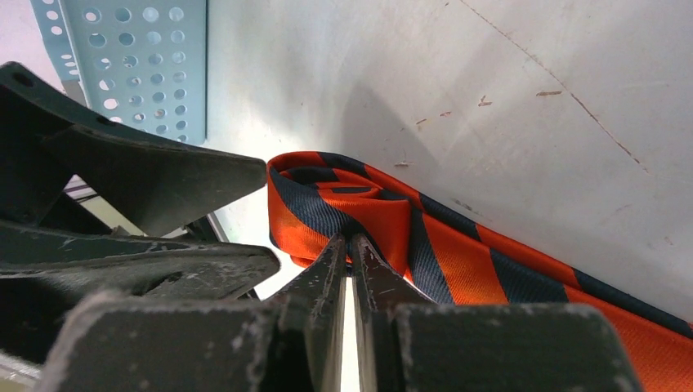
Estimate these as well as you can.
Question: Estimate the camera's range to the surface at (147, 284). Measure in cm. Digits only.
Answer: 12.6

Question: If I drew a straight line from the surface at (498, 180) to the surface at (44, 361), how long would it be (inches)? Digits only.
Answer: 6.3

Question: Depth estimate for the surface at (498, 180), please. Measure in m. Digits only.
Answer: 0.117

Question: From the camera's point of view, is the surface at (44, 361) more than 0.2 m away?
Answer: no

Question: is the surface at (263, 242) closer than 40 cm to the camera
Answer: yes

